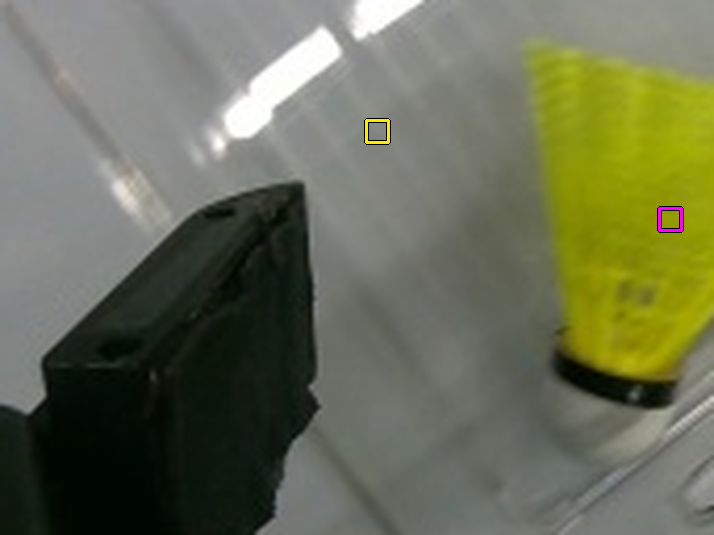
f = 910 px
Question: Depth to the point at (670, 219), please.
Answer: 163 millimeters.

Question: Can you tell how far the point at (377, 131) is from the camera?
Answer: 212 millimeters.

